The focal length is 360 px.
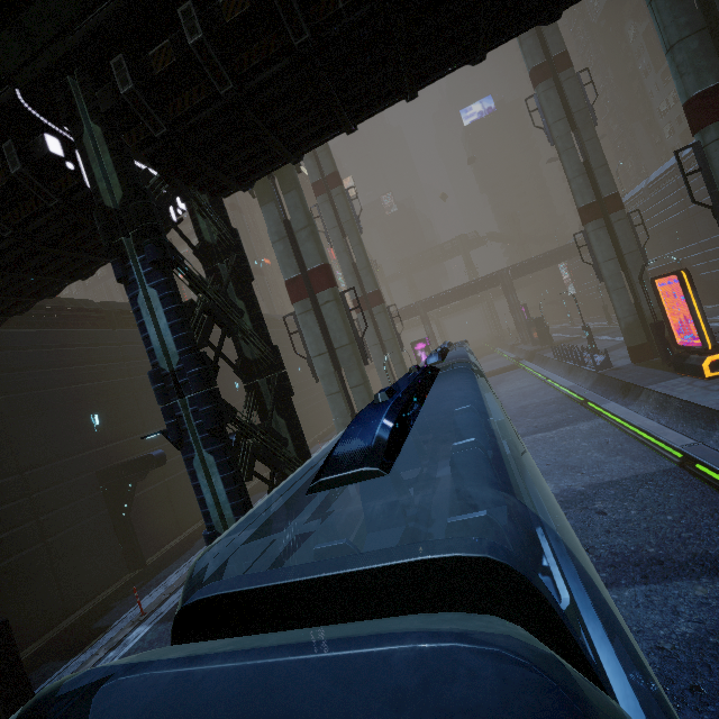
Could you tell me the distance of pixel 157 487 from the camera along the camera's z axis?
63.4 ft

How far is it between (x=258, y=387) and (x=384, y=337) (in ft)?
58.0

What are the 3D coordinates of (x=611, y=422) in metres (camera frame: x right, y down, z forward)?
(12.00, 3.02, 17.11)

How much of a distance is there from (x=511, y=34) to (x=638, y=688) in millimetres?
11400

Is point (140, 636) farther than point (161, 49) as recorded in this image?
Yes

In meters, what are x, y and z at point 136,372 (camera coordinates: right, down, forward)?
(-12.65, 0.73, 20.39)

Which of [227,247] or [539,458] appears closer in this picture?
[227,247]

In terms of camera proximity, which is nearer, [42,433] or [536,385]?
[42,433]

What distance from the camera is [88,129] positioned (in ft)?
20.7

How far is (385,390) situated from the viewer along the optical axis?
13.1 feet

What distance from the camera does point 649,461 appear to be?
1286 centimetres

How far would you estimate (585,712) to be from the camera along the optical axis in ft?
3.35

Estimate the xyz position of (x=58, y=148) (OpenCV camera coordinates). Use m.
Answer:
(-5.26, -3.68, 6.29)

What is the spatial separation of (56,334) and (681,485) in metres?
25.4

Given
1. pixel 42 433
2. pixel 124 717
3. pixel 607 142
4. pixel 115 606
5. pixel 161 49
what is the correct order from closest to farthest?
pixel 124 717, pixel 161 49, pixel 115 606, pixel 42 433, pixel 607 142

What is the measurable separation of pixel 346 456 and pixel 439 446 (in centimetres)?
655

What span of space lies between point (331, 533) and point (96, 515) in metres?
13.8

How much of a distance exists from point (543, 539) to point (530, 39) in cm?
2942

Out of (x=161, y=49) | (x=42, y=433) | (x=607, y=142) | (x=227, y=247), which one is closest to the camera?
(x=161, y=49)

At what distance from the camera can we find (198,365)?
19.9 feet

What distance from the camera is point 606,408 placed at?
57.3 ft

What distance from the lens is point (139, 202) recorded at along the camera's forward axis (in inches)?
240

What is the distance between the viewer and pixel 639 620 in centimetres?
720
